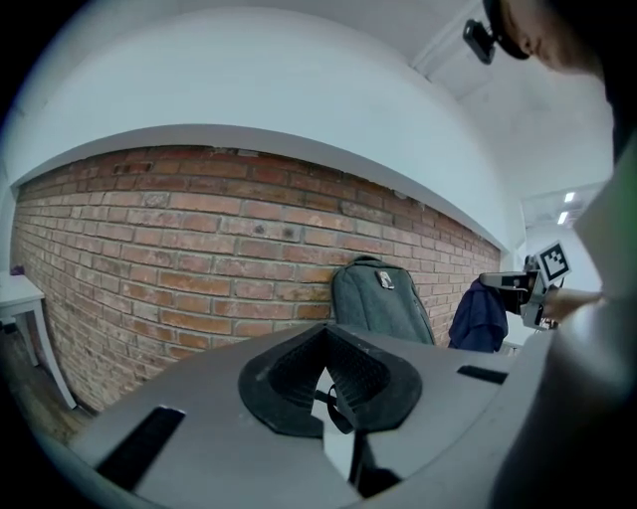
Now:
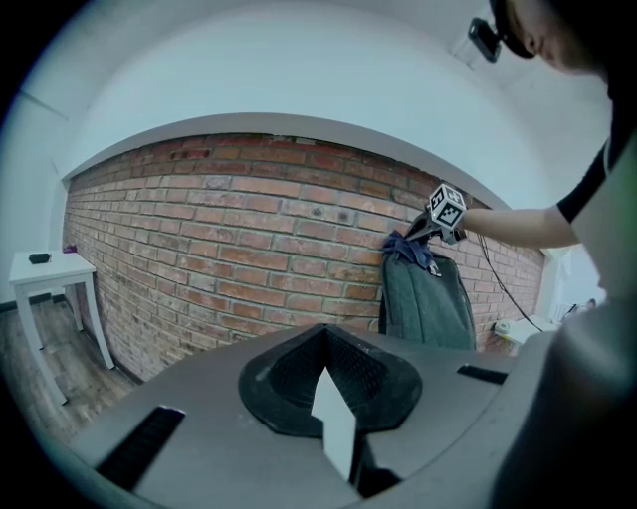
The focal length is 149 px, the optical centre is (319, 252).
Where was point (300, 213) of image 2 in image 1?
[240, 231]
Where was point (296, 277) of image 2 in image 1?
[240, 302]
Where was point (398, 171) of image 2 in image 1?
[347, 183]
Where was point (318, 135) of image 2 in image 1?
[262, 148]
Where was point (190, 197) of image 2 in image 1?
[130, 216]
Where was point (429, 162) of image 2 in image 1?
[377, 172]
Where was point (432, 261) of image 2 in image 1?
[384, 273]
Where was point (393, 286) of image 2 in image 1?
[341, 307]
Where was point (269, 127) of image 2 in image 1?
[208, 140]
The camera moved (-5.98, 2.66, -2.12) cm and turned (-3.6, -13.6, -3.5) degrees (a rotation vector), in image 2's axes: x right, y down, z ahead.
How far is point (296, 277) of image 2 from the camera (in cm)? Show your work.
Match in image 1: (240, 302)
Lens distortion: too large to triangulate
Depth by eye ≈ 45.5 cm
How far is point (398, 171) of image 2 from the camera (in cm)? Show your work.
Match in image 1: (347, 183)
Lens distortion: too large to triangulate
Depth by eye ≈ 46.8 cm
